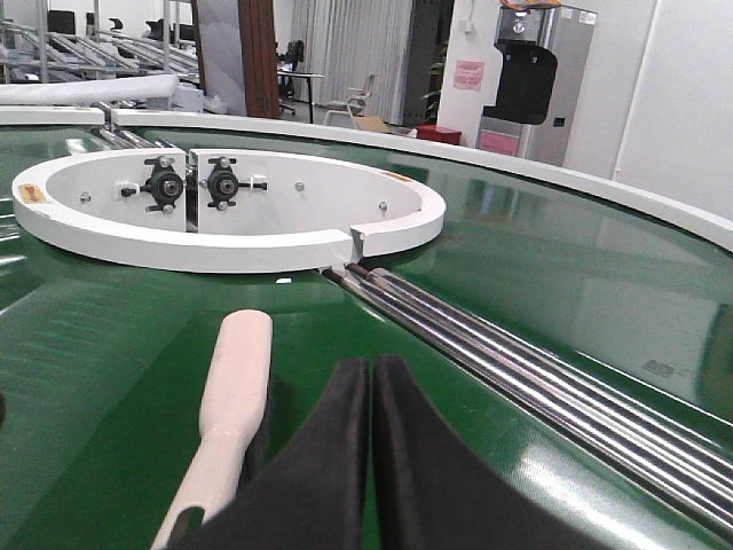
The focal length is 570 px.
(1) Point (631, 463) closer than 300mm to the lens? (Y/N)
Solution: N
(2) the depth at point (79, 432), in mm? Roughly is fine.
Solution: 370mm
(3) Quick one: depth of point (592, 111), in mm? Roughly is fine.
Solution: 3287mm
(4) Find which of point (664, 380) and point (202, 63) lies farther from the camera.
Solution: point (202, 63)
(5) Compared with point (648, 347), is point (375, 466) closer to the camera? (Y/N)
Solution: Y
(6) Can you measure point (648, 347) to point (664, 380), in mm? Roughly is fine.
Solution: 68mm
